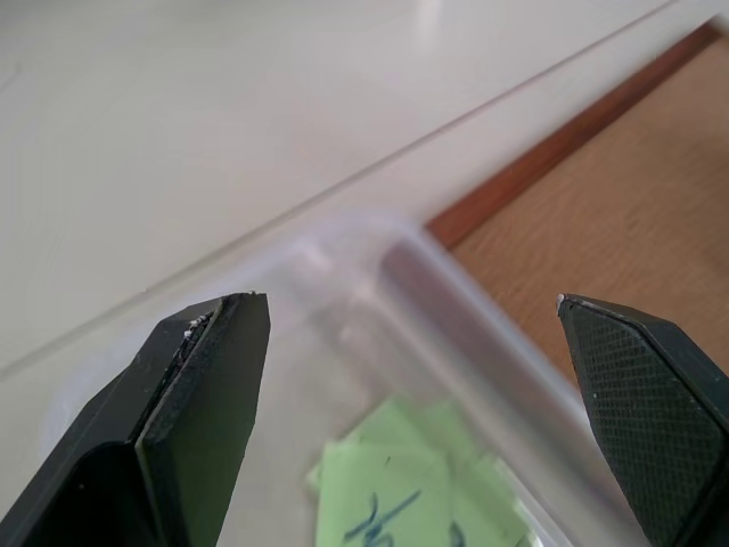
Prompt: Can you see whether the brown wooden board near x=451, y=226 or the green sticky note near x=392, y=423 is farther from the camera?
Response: The brown wooden board.

